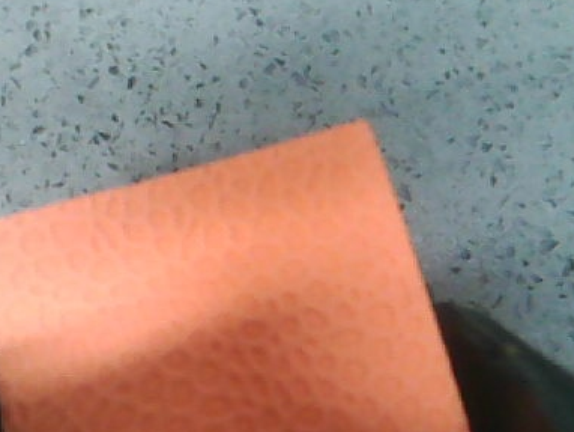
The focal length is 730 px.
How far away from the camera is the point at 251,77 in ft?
0.56

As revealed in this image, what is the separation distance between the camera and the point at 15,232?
95 mm

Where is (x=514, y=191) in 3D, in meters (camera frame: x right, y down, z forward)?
(0.050, -0.005, 0.168)

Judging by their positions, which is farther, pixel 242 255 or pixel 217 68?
pixel 217 68

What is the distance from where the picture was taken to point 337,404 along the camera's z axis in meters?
0.09

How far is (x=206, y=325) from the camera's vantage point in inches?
3.73

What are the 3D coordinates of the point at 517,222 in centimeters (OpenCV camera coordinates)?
(5.0, 0.1, 16.7)

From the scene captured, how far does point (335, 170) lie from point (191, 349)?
0.03m

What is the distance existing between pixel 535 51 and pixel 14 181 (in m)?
0.12

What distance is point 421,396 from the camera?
95mm

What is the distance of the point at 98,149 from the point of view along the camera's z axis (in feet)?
0.55

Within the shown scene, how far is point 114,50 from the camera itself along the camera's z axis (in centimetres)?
17.1

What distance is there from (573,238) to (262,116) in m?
0.07

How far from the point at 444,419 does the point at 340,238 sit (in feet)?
0.08

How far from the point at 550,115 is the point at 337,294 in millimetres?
97

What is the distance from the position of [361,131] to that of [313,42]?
74mm

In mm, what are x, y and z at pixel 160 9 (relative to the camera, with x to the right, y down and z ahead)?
(-30, -49, 173)

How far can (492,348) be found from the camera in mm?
98

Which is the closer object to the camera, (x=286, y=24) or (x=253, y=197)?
(x=253, y=197)

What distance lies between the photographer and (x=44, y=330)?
0.09m

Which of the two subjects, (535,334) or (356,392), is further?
(535,334)
